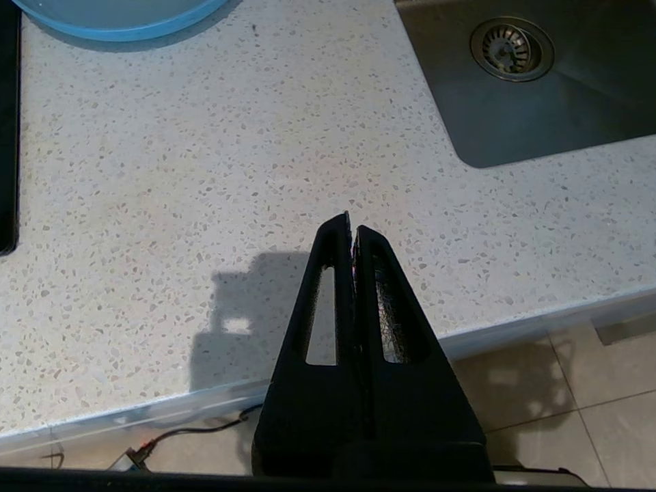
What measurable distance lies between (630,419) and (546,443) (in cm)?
20.0

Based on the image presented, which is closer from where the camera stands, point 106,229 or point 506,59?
point 106,229

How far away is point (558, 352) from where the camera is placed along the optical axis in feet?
3.395

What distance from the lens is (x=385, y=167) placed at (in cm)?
29.6

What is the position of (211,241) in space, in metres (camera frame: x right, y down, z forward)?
(-0.072, -0.003, 0.270)

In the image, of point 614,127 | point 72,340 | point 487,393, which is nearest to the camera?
point 72,340

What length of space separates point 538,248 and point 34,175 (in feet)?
1.067

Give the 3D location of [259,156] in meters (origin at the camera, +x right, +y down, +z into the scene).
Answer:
(-0.046, -0.059, 0.294)

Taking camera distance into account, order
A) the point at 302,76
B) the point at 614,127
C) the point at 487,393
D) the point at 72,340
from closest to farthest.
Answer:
the point at 72,340 → the point at 302,76 → the point at 614,127 → the point at 487,393

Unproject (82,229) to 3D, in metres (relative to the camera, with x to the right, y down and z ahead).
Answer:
(-0.153, -0.010, 0.268)

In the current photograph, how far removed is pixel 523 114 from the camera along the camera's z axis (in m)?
0.588

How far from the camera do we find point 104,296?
0.252 m

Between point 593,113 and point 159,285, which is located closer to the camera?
point 159,285

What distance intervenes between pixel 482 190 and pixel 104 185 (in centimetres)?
24.5

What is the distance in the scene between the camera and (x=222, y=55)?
32.5 cm

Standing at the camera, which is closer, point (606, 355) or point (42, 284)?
point (42, 284)

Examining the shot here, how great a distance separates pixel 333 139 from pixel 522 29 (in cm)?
49.0

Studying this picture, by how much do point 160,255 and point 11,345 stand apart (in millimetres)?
95

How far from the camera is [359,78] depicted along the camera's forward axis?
0.323 meters

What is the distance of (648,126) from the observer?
1.924 feet

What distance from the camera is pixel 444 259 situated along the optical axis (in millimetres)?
273

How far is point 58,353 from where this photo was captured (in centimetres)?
23.8

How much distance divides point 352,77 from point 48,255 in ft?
0.772
